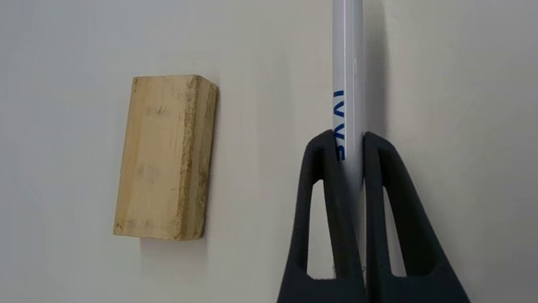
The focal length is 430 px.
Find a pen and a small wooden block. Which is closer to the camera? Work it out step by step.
Pen: pixel (348, 53), depth: about 11.8 cm
Small wooden block: pixel (166, 156), depth: about 14.8 cm
Depths: 11.8 < 14.8
Closer to the camera: pen
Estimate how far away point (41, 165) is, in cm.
19.0
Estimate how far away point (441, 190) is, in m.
0.136
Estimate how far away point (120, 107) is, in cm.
18.1
